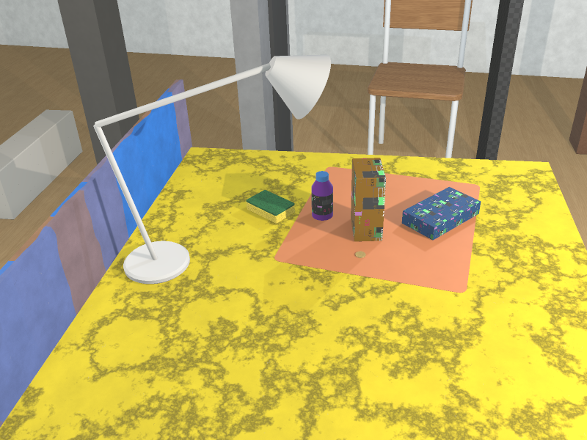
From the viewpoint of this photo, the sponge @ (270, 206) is 1.4m away.
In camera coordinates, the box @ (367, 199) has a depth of 1.3m.
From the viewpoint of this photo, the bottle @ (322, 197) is 1.4m away.
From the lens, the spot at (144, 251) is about 1.3m away.
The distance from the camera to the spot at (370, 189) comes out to 1.3m.
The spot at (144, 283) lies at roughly 1.2m from the camera.
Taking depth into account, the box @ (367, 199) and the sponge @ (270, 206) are 0.3m apart.
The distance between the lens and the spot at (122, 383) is 1.0m.
